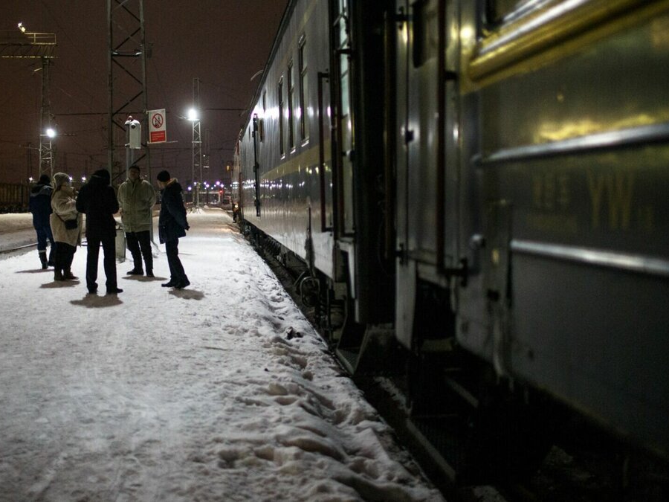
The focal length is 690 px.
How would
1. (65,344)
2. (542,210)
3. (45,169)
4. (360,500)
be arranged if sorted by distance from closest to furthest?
(542,210) → (360,500) → (65,344) → (45,169)

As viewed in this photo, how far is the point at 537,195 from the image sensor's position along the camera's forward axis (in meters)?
2.40

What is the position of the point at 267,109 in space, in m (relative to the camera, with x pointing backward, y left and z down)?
(-11.96, 1.15, -2.44)

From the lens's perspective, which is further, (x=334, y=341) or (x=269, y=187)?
(x=269, y=187)

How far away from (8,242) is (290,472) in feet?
67.8

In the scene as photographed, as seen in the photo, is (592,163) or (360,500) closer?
(592,163)

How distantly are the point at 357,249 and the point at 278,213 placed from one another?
6437 millimetres

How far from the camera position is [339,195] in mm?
5040

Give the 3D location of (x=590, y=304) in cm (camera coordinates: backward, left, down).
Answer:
(-209, -75, 16)

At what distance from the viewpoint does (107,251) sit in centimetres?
946

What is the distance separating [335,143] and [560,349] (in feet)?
10.3

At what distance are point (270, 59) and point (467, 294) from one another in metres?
8.88

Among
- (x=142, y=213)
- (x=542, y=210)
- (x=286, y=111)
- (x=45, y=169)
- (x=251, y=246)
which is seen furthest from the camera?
(x=45, y=169)

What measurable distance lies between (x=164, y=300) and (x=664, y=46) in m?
8.29

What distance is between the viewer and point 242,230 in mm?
29537

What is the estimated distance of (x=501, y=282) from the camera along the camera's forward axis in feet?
8.75

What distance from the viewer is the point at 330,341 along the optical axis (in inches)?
269

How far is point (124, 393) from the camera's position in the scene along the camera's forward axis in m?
4.92

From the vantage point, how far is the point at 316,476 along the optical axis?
142 inches

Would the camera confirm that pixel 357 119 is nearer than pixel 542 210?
No

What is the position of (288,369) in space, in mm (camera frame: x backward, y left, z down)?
(-5898, 391, 1006)

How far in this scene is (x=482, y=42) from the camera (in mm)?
2826

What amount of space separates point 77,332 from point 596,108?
6.22 meters
